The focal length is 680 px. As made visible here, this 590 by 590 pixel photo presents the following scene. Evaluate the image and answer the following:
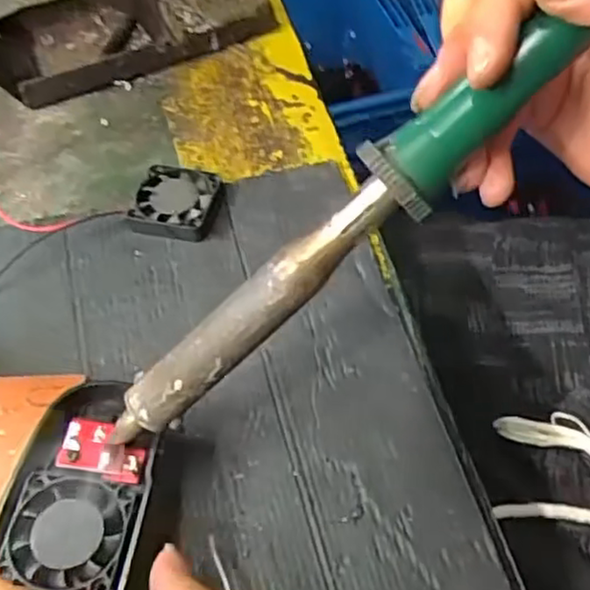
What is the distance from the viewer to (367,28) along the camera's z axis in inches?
48.87

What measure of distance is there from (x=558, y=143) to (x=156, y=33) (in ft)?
0.800

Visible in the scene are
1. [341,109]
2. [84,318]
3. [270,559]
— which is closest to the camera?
[270,559]

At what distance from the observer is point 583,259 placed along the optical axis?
387 millimetres

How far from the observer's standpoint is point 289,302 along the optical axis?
235mm

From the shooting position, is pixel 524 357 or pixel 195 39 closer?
pixel 524 357

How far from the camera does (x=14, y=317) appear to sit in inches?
13.39

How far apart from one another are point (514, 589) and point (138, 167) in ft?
0.941

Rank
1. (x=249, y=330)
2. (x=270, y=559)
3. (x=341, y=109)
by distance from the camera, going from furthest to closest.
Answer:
(x=341, y=109)
(x=270, y=559)
(x=249, y=330)

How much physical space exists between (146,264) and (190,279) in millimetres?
24

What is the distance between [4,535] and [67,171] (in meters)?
0.214

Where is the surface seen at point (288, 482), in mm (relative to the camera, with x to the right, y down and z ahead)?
(-2, 79, 285)

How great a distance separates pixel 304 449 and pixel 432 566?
7.1 cm

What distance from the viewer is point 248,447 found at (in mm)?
295

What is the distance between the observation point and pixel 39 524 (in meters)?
0.249

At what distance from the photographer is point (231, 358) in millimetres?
242

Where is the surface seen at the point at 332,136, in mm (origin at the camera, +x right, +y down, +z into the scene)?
(22, -91, 394)

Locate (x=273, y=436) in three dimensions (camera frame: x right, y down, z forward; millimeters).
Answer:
(-9, 61, 297)

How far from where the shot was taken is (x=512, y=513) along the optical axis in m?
0.359

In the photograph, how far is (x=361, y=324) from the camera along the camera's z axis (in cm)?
32.3

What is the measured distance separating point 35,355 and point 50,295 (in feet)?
0.105

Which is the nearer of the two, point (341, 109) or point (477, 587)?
point (477, 587)

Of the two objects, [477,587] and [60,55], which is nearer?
[477,587]
